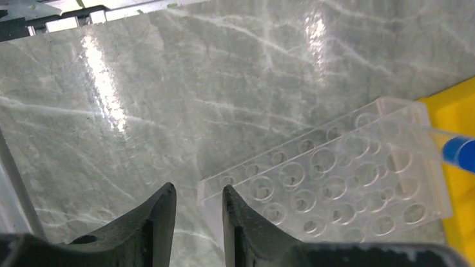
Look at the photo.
Input: In the left-right direction, how far is the blue-capped tube at 463,151 from the fingers? Tell me briefly.
Output: Taken left-right from the claw, the blue-capped tube at 463,151 is located 0.101 m right.
Input: depth of the blue-capped tube at 463,151
Tell me briefly.
Output: The camera sees the blue-capped tube at 463,151 at a depth of 0.103 m.
